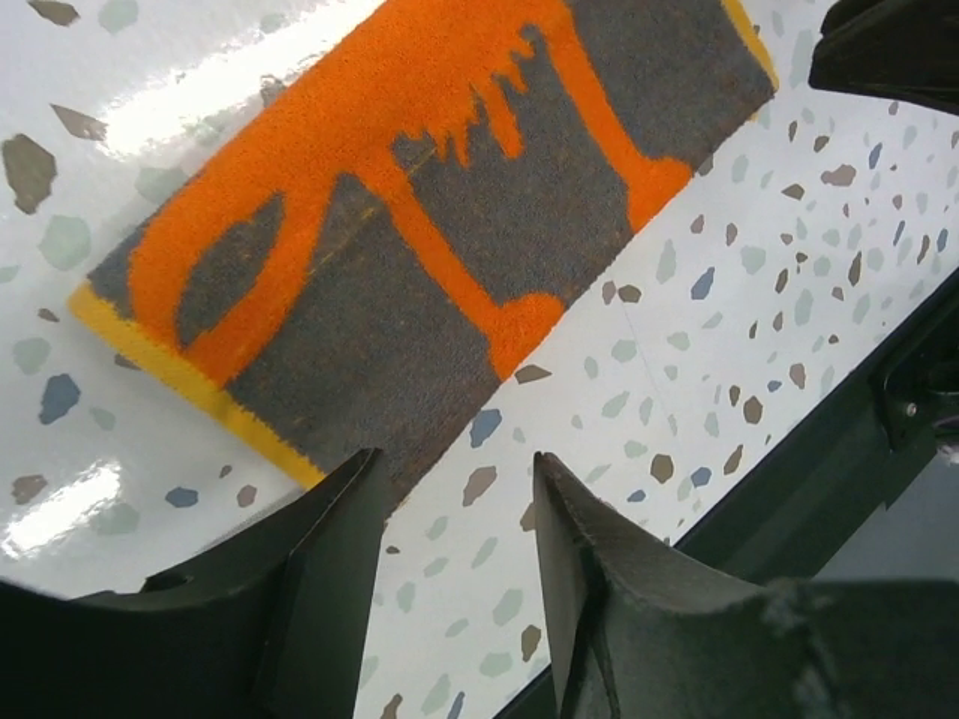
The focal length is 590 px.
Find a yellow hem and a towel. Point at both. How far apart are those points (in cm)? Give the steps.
Yellow hem: pixel (95, 310), depth ≈ 15.4 cm
Towel: pixel (364, 262), depth ≈ 19.4 cm
Offset in the image plane ≈ 6.7 cm
Depth offset = 19.4 - 15.4 = 4.0 cm
Distance = √(offset in the image plane² + depth offset²) = √(6.7² + 4.0²) = 7.8 cm
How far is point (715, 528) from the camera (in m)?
0.34
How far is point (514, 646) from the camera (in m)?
0.29
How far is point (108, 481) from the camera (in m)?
0.19
